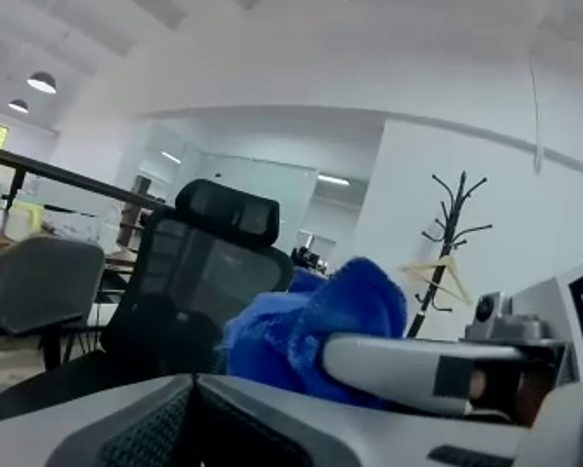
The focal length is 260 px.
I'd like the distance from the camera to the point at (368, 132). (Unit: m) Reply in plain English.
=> About 3.84 m.
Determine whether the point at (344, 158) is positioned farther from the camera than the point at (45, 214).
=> Yes
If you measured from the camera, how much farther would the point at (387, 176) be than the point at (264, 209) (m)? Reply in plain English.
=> Around 1.00 m, I think.
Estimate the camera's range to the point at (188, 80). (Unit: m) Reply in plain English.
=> The camera is 2.81 m from the point at (188, 80).
